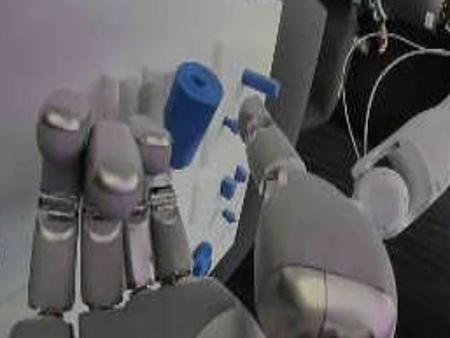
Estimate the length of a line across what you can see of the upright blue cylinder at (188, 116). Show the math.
Actual size ≈ 3.2 cm
Edges: (167, 106), (210, 127)
Apparent size = √((210 − 167)² + (127 − 106)²) = 48 px
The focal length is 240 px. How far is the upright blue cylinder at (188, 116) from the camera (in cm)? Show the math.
Distance = focal length × actual size ÷ apparent size = 240 × 3.2 ÷ 48 = 16.0 cm
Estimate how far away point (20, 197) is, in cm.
11.1
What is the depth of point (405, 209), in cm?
24.4
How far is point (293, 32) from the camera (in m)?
0.383
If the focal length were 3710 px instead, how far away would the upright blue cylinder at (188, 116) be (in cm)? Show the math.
Distance = focal length × actual size ÷ apparent size = 3710 × 3.2 ÷ 48 = 247.3 cm
